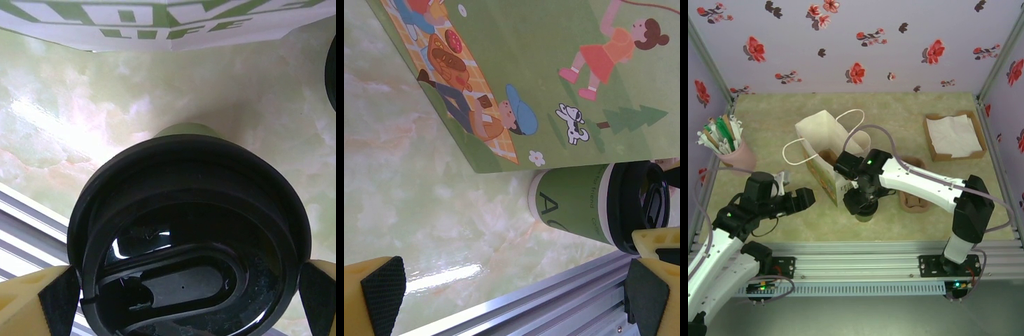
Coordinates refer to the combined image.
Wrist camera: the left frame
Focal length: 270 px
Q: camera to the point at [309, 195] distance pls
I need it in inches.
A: 8.1
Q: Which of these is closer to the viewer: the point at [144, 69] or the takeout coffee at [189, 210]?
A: takeout coffee at [189, 210]
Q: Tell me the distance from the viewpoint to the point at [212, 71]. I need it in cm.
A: 18.1
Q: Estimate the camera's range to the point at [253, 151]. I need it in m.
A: 0.197
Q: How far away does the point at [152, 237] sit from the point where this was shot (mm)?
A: 84
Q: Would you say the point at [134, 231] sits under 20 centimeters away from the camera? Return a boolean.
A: True
